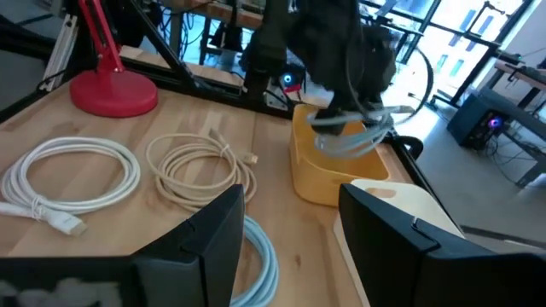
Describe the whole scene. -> Coiled cables lie on a light wooden tabletop, near an orange-yellow bin and a round red base. Black gripper fingers reach in from the bottom, and a dark, blurry mechanism holds another bundle of cable over the bin. Behind the table are a grey floor, large bright windows and a dark computer case with a glowing light.
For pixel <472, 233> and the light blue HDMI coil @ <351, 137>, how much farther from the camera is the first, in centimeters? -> 145.8
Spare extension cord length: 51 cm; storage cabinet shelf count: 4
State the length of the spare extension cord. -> 51 cm
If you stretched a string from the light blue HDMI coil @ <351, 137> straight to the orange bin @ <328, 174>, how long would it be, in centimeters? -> 7.7
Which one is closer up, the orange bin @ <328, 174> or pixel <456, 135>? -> orange bin @ <328, 174>
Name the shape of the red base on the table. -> Round, like a disc
